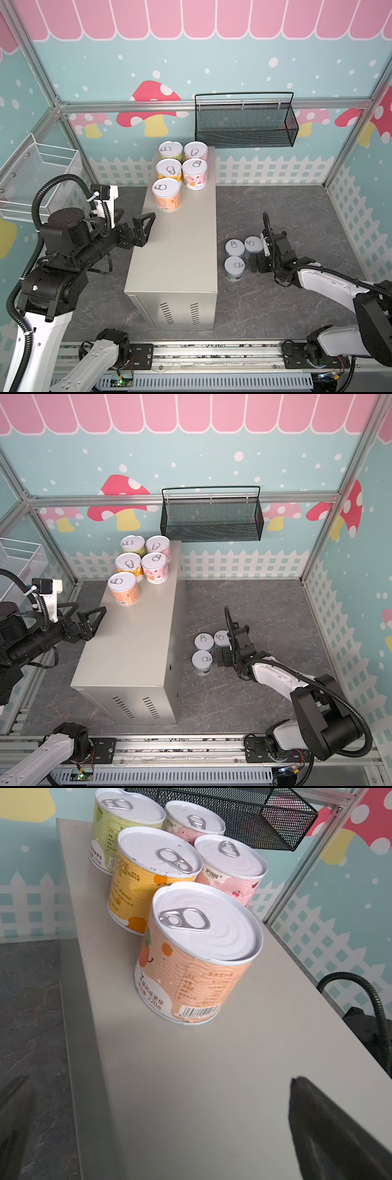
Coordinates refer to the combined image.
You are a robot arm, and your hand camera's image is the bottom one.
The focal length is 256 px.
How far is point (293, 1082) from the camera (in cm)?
9.2
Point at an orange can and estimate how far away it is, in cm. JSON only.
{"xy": [196, 951], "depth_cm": 14.5}
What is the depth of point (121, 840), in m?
0.208
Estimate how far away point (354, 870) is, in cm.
75.8
